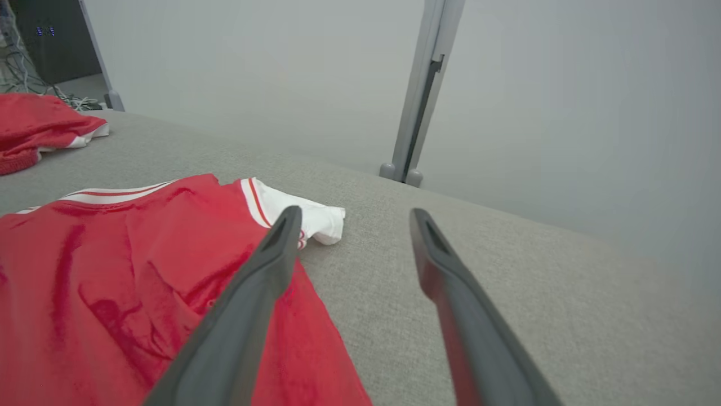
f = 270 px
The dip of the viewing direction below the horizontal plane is 35°.
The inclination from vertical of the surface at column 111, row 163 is 90°.
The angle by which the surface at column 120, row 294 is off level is 18°.
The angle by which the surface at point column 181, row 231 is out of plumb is 83°.
